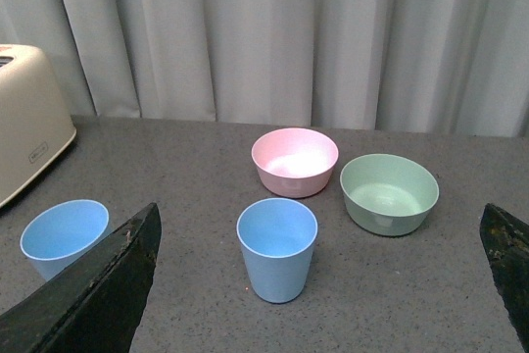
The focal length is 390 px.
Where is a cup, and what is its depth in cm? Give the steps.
Pixel: (276, 228)
Opposite edges: (276, 198), (276, 302)
Apparent size = 302 - 198 = 104 px
True size: about 10.0 cm
Distance from the camera = focal length * true size / apparent size = 390 * 10.0 / 104 = 37.5 cm
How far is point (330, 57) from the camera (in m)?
0.644
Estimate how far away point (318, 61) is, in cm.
65.7
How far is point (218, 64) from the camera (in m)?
0.661
